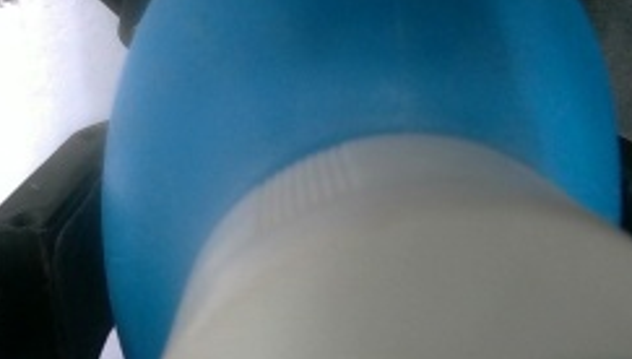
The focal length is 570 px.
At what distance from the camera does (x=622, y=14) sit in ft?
1.23

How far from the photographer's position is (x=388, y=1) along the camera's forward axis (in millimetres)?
73

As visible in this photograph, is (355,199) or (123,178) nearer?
(355,199)

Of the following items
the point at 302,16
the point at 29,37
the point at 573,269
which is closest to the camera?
the point at 573,269

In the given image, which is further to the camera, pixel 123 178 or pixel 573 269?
pixel 123 178

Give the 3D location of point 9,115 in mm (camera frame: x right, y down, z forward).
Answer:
(-143, -30, 254)

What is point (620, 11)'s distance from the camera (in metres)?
0.38

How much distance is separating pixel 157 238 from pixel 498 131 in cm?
4.7

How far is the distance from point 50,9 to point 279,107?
0.695ft

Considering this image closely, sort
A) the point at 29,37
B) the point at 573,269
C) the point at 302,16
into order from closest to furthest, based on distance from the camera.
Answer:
1. the point at 573,269
2. the point at 302,16
3. the point at 29,37

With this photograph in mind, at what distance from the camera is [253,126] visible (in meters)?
0.07

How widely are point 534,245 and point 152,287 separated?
0.165 feet

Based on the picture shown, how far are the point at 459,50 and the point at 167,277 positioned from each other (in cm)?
4.9

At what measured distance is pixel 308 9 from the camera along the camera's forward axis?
0.07 m

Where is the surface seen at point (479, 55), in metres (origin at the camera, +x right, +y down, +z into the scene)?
(0.021, -0.016, 0.074)

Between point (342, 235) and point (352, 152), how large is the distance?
0.02m

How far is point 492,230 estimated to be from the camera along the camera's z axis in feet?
0.18

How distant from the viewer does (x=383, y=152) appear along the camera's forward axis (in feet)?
0.22

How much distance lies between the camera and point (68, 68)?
24.8 centimetres

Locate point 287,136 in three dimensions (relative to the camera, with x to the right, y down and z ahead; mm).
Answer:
(-4, -5, 71)

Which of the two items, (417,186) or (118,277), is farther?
(118,277)

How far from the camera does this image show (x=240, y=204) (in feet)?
0.23
